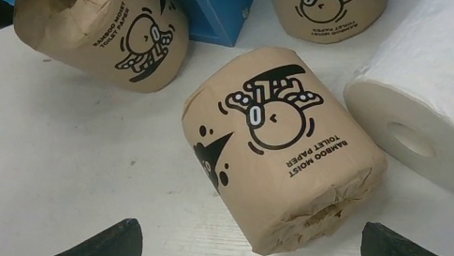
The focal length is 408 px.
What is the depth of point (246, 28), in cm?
40.0
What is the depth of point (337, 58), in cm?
36.2
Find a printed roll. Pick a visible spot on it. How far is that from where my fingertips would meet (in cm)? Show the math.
Where the fingertips would meet: pixel (250, 228), depth ≈ 14.9 cm
Printed roll: pixel (281, 145), depth ≈ 24.4 cm
Ahead = object depth - fingertip depth = 24.4 - 14.9 = 9.5 cm
Right of the fingertips ≈ 1.7 cm
Down from the fingertips ≈ -3.8 cm
Straight-line distance = √(ahead² + right² + down²) = √(9.5² + 1.7² + (-3.8)²) = 10.4 cm
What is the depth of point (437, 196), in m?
0.307
